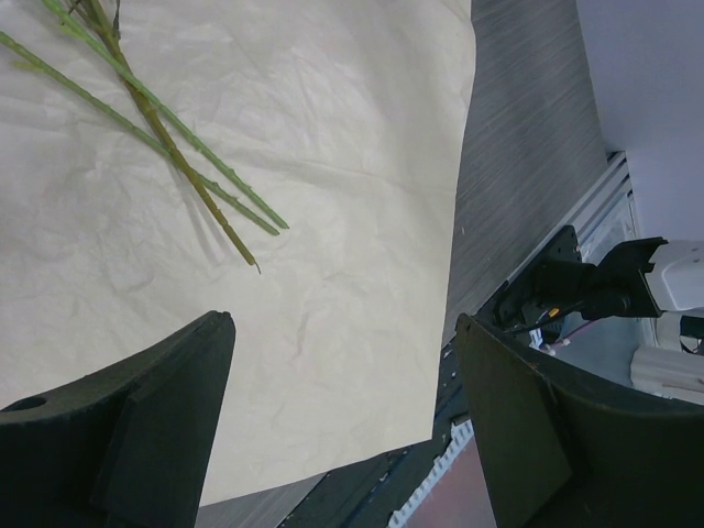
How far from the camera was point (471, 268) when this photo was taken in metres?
0.492

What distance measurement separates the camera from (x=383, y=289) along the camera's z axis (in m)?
0.412

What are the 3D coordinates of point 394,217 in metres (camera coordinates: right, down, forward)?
(0.039, -0.047, 0.414)

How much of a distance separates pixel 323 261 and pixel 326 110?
0.414 feet

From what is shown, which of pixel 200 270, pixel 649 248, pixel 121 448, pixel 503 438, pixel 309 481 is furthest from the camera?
pixel 649 248

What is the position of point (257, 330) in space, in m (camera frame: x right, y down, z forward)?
(-0.075, 0.050, 0.339)

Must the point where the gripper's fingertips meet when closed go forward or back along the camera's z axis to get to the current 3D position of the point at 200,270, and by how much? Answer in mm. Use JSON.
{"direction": "forward", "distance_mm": 159}

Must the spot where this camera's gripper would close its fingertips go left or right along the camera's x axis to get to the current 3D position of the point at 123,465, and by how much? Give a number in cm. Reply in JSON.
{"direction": "left", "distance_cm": 3.7}

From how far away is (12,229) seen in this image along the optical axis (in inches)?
9.47

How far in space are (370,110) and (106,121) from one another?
0.213 m

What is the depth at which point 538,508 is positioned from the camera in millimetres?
85

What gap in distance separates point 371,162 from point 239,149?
125 millimetres

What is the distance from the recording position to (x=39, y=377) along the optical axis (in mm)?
252

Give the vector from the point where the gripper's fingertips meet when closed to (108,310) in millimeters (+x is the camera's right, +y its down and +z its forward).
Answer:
(-152, 10, 123)

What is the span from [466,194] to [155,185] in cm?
32.2

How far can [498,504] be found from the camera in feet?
0.351

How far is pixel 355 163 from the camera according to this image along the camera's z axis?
383mm

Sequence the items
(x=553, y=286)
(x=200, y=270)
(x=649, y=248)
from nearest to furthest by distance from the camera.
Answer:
(x=200, y=270) < (x=649, y=248) < (x=553, y=286)

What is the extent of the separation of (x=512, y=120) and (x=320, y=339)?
1.165ft

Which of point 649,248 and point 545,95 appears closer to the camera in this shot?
point 649,248

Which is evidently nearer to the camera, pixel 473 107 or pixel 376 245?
pixel 376 245

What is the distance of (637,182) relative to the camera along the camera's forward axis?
73.0 centimetres

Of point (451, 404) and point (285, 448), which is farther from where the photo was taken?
point (451, 404)

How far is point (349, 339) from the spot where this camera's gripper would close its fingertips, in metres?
0.247

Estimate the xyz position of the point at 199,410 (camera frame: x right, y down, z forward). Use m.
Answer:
(-0.041, 0.038, 0.114)

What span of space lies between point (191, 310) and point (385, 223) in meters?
0.191

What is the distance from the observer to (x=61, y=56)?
25.0 cm
